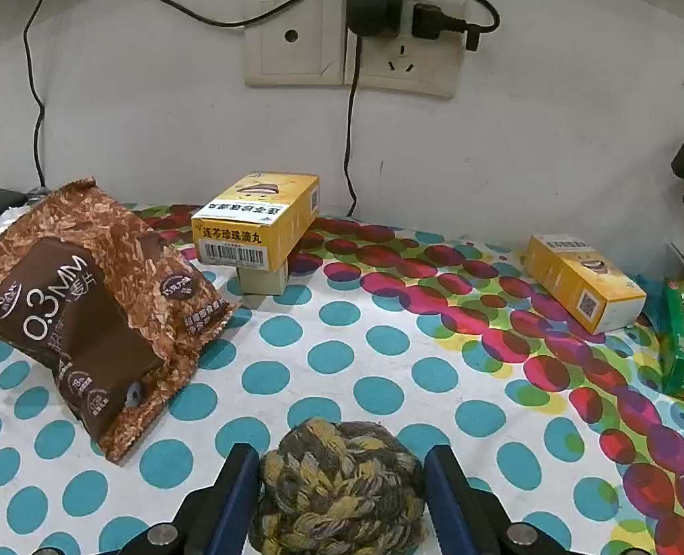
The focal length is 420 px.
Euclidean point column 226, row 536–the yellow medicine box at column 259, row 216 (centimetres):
16.8
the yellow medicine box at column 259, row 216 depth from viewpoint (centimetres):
21.5
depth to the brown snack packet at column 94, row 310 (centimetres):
16.8
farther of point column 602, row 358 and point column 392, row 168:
point column 392, row 168
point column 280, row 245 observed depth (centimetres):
22.1
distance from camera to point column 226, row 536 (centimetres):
7.2
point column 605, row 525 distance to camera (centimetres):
12.2
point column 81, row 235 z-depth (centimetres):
18.0
